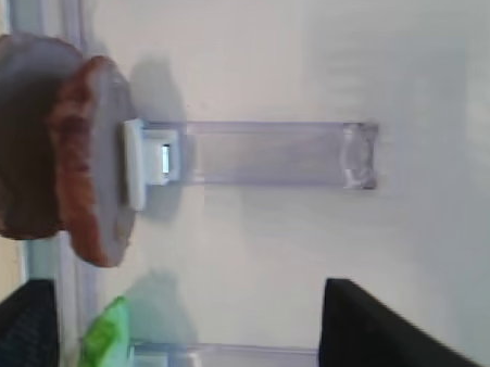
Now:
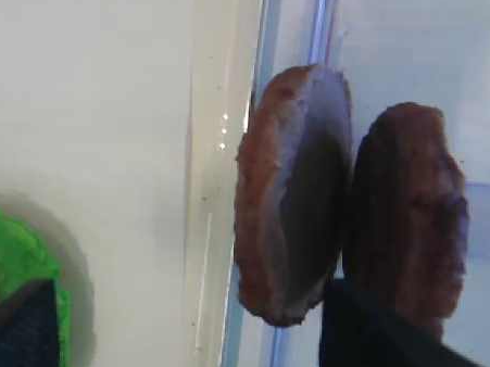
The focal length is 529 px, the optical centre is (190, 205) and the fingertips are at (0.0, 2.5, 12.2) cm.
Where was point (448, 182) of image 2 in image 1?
[73, 107]
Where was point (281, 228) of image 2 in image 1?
out of view
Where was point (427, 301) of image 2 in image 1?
[71, 198]
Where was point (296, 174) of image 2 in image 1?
out of view
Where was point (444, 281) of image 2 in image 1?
[75, 180]
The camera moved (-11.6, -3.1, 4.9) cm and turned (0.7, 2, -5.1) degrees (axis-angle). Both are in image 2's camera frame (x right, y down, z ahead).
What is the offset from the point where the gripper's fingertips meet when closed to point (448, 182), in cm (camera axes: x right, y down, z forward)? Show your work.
Same point in image 1: (73, 107)
Lens distortion: small
Corrected for the turn = (73, 107) rotated by (-0.7, -2, 5.1) degrees = (63, 102)
Parallax in x = 63 - 448 = -385 px
Pixels from centre = 63 - 190 = -127 px
Depth = (focal length × move right - pixels from centre × move ahead) / parallax = (529 × (-11.6) - (-127) × 4.9) / (-385) = (-6136.4 - (-622.3)) / (-385) = -5514.1 / (-385) = 14.3 cm
Right of the camera = (x - centre x) × depth / focal length = (448 - 190) × 14.3 / 529 = 7.0 cm
Down from the camera = (y - centre y) × depth / focal length = (182 - 205) × 14.3 / 529 = -0.6 cm
Offset = (right, down, depth) - fingertips = (7.0, -0.6, 14.3) - (0.0, 2.5, 12.2) = (7.0, -3.1, 2.1) cm
Between the fingers? no
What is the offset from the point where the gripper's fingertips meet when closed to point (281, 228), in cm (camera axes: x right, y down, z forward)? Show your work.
Same point in image 1: out of view, so can't triangulate
Depth by eye ≈ 16.1 cm
Right of the camera = (x - centre x) × depth / focal length = (281 - 190) × 16.1 / 529 = 2.8 cm
Down from the camera = (y - centre y) × depth / focal length = (228 - 205) × 16.1 / 529 = 0.7 cm
Offset = (right, down, depth) - fingertips = (2.8, 0.7, 16.1) - (0.0, 2.5, 12.2) = (2.8, -1.8, 3.9) cm
Between the fingers? no
